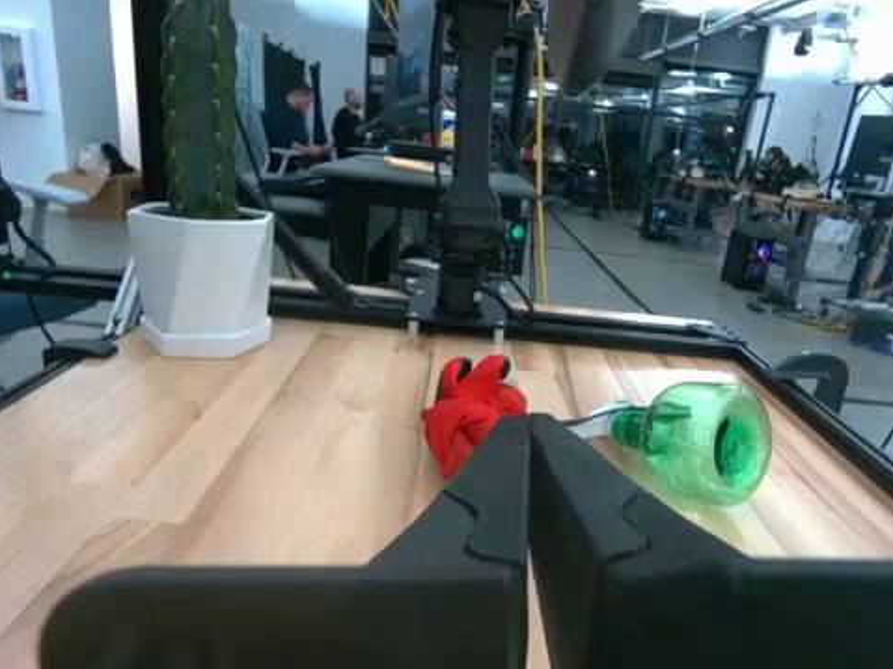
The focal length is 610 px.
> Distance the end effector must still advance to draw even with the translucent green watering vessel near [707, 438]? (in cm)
The translucent green watering vessel near [707, 438] is 27.1 cm ahead.
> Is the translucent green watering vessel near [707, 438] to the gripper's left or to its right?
For the translucent green watering vessel near [707, 438], it's right.
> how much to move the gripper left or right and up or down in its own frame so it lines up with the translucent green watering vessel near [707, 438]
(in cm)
Aligning the claw with the translucent green watering vessel near [707, 438] in the gripper's own frame takes 15.4 cm right and 15.7 cm down.
